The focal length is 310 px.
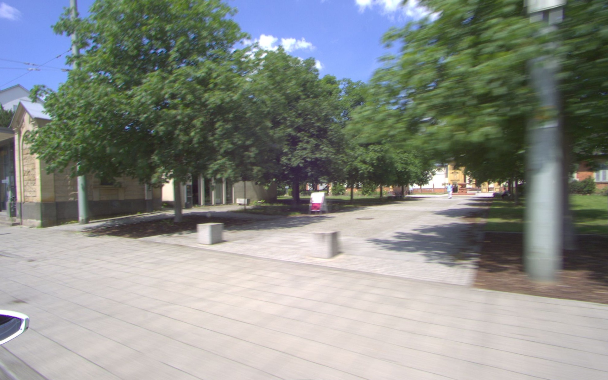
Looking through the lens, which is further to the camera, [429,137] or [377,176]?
[377,176]

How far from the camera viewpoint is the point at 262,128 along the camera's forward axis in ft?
34.6

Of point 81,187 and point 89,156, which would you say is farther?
point 81,187

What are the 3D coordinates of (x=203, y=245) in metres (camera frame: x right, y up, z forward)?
(-2.61, -1.24, 8.03)

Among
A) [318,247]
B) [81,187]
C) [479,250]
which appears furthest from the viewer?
[81,187]

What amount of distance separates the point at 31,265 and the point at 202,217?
9.18 meters

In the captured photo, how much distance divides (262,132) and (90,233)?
744 centimetres

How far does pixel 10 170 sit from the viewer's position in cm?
1771

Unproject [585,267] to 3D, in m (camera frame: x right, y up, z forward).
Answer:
(4.62, -1.12, 5.11)

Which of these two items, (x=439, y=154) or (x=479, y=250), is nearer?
(x=439, y=154)

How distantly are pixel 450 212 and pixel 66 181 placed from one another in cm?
1848

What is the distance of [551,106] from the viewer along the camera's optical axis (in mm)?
4359

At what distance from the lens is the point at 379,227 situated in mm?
10690

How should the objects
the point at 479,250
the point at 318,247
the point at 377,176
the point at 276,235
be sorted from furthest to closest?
the point at 377,176
the point at 276,235
the point at 479,250
the point at 318,247

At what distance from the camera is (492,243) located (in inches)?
303

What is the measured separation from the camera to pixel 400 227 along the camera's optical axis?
10668 millimetres

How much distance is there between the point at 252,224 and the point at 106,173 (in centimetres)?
560

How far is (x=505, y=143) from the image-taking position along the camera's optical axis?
16.0 ft

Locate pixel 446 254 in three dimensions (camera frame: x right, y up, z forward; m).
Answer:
(2.93, -1.16, 6.43)

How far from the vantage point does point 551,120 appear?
4.16 m

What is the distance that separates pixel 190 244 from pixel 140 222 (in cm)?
717

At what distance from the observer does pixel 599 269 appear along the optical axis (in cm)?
490

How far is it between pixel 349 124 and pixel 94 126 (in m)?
7.21
